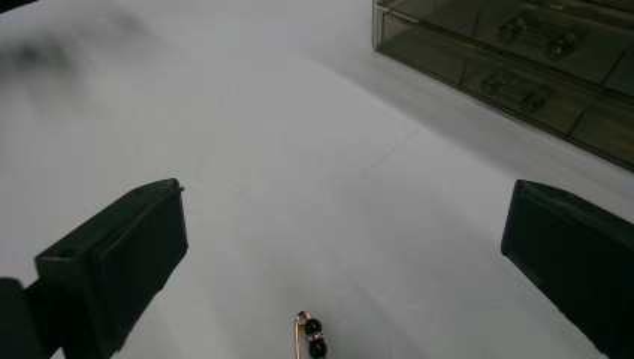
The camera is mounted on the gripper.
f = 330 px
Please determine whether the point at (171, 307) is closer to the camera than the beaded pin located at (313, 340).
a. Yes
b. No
b
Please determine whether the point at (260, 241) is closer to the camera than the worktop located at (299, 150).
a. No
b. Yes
b
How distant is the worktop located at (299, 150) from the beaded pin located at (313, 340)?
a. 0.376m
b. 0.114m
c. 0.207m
b
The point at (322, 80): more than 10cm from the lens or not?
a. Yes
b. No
a
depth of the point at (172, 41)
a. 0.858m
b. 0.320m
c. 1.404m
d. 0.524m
b
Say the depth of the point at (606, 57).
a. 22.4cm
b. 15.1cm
b
